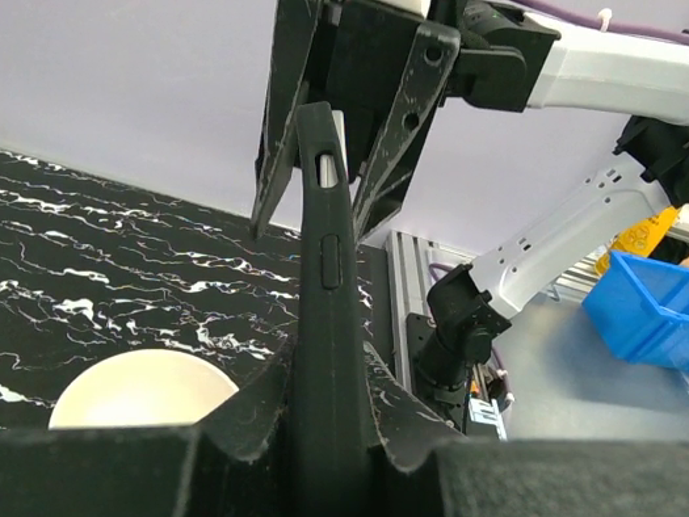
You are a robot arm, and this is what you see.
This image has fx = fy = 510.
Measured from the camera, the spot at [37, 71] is 0.739 m away.
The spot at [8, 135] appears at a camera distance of 0.794 m.
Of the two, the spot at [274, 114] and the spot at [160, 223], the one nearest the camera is the spot at [274, 114].
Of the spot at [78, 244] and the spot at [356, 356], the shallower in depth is the spot at [356, 356].
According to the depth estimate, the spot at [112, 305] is 0.576 m from the camera.
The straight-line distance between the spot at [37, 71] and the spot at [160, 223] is 0.289 m.
